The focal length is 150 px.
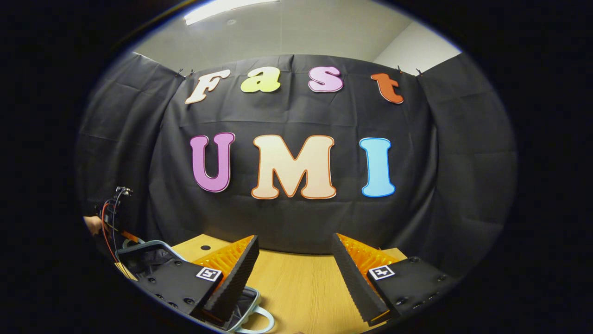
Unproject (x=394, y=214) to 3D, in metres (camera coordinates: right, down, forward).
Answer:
(0.483, 0.244, 0.589)

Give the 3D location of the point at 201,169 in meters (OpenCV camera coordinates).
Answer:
(-0.474, -0.011, 0.625)

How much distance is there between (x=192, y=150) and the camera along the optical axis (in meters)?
0.644

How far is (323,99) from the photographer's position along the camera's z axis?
667 millimetres

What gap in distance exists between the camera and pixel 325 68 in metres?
0.682

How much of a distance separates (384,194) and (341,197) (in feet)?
0.708

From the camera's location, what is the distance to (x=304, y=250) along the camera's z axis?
62.7 centimetres

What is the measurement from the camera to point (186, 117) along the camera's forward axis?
670 mm

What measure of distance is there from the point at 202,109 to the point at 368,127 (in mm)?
930

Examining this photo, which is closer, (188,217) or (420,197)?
(420,197)

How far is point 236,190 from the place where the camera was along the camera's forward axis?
2.047ft

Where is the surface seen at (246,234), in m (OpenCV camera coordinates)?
(-0.250, 0.356, 0.639)

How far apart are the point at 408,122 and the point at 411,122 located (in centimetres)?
2.2

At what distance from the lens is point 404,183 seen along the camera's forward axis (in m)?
0.591

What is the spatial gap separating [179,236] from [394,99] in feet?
5.228

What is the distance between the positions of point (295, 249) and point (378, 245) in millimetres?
432

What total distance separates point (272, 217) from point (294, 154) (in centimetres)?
32.9

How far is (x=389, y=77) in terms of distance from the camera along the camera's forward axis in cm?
64.2

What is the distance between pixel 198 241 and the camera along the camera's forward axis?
59.1 centimetres
